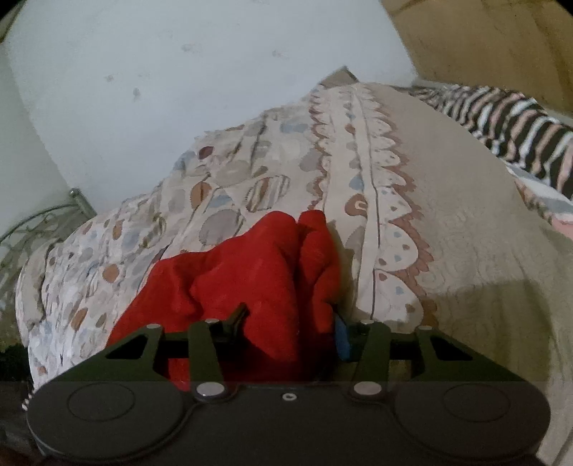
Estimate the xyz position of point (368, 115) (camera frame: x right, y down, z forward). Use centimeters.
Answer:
(12.9, -21.6, 39.1)

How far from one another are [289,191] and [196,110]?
1.192 metres

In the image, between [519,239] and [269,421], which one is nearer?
[269,421]

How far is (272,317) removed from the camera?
4.28 inches

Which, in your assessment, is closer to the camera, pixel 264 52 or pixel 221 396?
pixel 221 396

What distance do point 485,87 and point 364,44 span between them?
0.939 metres

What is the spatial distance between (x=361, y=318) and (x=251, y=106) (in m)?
1.330

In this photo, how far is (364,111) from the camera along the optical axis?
0.406m

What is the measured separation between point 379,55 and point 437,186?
3.985ft

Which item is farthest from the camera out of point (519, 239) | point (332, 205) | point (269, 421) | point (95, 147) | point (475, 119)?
point (95, 147)

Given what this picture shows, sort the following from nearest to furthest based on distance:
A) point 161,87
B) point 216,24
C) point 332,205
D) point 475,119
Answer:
point 332,205 < point 475,119 < point 216,24 < point 161,87

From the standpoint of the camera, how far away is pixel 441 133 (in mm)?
293

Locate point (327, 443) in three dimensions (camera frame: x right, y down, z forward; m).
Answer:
(0.007, 0.035, 0.039)

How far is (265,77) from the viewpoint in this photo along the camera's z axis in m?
1.128

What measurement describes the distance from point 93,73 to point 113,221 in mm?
1285

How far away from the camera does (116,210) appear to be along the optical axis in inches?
26.62

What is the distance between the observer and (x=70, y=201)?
4.831 ft

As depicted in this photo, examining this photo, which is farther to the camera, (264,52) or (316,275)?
(264,52)

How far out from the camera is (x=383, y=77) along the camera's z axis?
107.1 centimetres

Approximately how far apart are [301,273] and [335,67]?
1.299m

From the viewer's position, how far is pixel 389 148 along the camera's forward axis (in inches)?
11.97

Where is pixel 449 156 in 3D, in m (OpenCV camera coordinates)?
(0.177, -0.101, 0.247)

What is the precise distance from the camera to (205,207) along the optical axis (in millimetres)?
447
